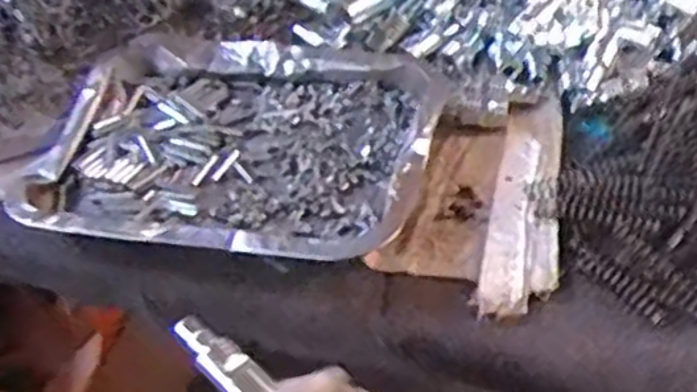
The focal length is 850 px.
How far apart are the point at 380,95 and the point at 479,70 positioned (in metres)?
0.072

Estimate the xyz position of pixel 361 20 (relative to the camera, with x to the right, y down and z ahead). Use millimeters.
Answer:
(11, -128, 637)

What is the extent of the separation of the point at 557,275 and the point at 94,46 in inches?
15.83

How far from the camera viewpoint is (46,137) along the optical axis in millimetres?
636

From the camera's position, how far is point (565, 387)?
0.455 m

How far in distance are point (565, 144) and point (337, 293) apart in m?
0.182

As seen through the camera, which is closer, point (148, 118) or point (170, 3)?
point (148, 118)

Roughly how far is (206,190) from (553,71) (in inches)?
10.01

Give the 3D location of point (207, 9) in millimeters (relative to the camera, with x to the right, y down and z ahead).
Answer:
(-107, -144, 693)

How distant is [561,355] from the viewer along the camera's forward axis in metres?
0.457

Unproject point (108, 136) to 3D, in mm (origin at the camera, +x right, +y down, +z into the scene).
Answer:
(-164, -40, 618)

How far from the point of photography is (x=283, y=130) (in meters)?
0.609

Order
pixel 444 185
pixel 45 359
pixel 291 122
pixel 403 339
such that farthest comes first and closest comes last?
1. pixel 45 359
2. pixel 291 122
3. pixel 444 185
4. pixel 403 339

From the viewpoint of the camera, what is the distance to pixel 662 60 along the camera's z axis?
58.8 cm

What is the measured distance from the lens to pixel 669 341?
44.6cm

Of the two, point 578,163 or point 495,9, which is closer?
point 578,163

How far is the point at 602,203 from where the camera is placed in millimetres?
509

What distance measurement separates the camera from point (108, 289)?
0.599 meters

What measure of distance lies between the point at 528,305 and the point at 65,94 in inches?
15.18

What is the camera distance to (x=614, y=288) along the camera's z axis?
477 millimetres

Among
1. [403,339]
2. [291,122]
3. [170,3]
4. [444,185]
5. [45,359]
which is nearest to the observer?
[403,339]

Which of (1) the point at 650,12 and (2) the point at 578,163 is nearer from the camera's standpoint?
(2) the point at 578,163

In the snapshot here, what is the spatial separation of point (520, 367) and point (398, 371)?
7.5 centimetres
